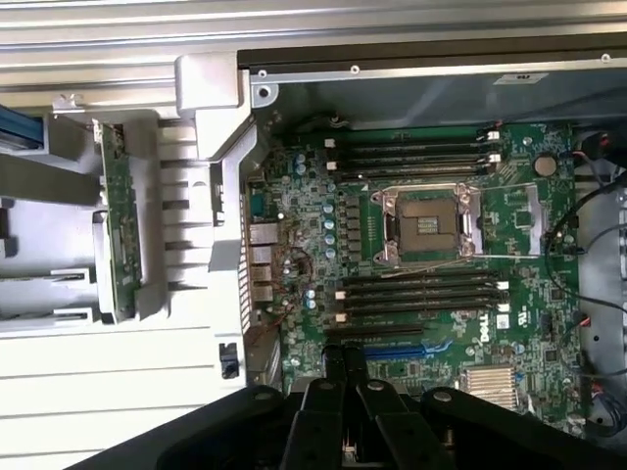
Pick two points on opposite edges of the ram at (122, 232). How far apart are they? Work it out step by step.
True size ~ 16.1 cm
Edges: (113, 125), (130, 318)
Size in pixels = sqrt((130 - 113)**2 + (318 - 125)**2) = 194 px
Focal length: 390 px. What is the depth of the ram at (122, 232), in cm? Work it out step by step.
Distance = focal length * true size / size in pixels = 390 * 16.1 / 194 = 32.4 cm
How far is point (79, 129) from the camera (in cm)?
36.7
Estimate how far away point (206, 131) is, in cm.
21.4
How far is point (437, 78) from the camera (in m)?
0.22
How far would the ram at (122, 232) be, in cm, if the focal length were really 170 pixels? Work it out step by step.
Distance = focal length * true size / size in pixels = 170 * 16.1 / 194 = 14.1 cm
